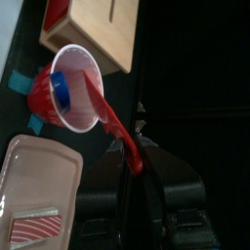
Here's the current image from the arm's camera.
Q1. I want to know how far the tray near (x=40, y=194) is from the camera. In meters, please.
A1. 0.293 meters

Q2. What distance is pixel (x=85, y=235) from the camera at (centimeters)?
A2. 6.8 centimeters

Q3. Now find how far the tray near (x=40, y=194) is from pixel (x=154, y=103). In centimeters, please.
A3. 34.7 centimeters

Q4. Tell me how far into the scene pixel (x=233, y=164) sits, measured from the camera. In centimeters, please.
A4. 33.8 centimeters

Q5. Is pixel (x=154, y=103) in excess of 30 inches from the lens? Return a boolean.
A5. False

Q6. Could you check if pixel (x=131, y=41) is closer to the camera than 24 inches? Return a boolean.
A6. True

